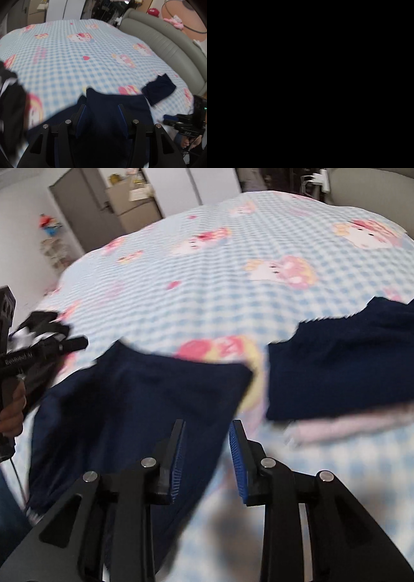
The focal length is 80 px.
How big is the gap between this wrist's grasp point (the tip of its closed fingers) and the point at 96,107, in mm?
72

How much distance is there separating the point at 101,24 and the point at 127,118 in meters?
1.021

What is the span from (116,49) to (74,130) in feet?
1.845

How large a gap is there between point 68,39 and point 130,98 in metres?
0.504

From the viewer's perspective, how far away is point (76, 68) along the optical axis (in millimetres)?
298

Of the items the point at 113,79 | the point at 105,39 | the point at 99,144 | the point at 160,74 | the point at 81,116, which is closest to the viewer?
the point at 81,116

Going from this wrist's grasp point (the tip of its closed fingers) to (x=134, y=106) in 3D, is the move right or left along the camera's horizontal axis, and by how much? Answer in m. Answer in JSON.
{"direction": "right", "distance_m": 0.106}

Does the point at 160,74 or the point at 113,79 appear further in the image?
the point at 160,74

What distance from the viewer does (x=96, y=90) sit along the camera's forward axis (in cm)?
26.1

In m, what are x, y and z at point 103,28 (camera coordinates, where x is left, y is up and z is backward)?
(-0.022, 0.641, -0.716)

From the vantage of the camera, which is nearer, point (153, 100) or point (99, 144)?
point (99, 144)

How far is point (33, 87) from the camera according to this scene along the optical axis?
0.613ft

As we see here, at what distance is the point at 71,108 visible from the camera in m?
0.192

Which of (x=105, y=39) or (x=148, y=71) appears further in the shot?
(x=105, y=39)

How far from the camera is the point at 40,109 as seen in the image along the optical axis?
16.1 centimetres

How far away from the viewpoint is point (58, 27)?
1.671ft

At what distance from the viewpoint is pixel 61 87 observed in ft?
0.734

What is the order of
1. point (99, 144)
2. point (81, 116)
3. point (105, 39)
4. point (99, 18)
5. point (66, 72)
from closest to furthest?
point (81, 116) < point (99, 144) < point (66, 72) < point (105, 39) < point (99, 18)

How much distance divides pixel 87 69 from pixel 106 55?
18.0 cm

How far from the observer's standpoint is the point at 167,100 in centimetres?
30.8

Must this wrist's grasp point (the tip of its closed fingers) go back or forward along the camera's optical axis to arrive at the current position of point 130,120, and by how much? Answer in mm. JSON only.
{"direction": "back", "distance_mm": 53}

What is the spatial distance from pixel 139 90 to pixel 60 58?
379mm

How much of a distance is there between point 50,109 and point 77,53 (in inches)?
11.50

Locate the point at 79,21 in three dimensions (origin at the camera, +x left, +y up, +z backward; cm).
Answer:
(24.9, 73.6, -67.2)

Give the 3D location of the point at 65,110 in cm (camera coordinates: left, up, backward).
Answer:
(9.3, -6.4, -18.3)

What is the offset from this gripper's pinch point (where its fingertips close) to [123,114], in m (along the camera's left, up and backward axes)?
(-0.027, 0.000, 0.042)

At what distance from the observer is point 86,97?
0.217 m
